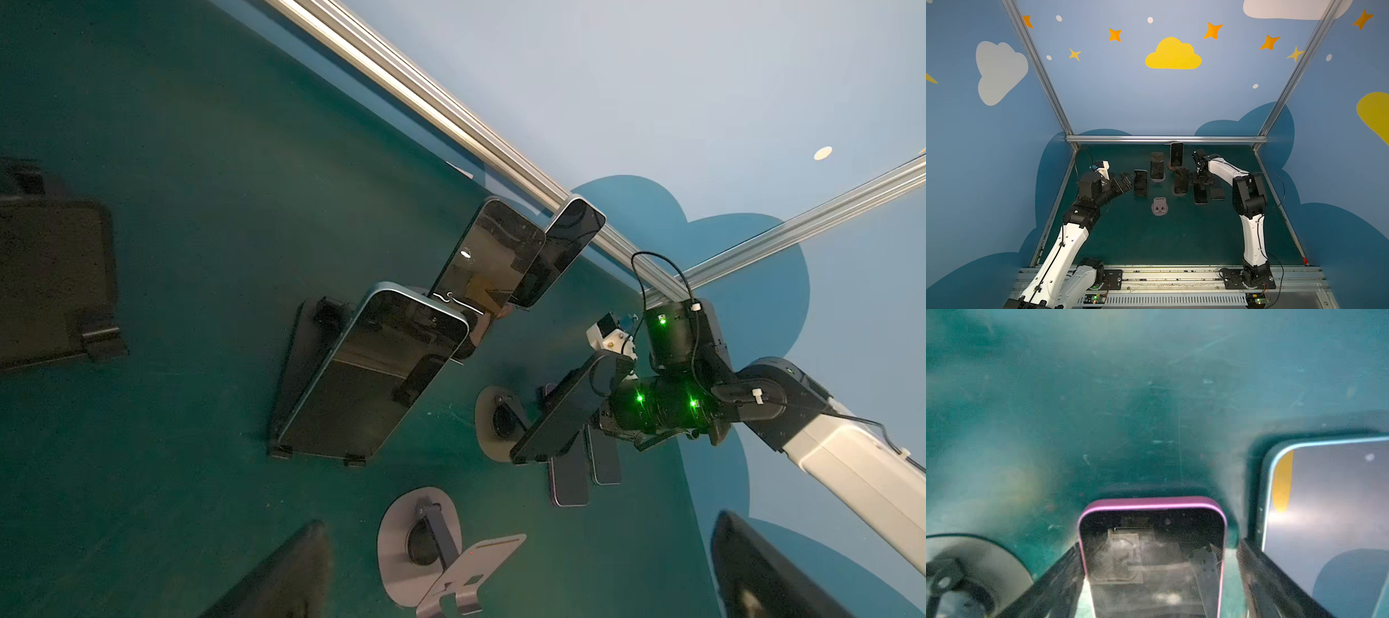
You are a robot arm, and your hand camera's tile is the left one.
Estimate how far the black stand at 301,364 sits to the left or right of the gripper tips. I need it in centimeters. Left 17.1 cm.
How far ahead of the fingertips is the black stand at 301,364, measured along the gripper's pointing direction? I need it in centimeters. 19.7 cm.
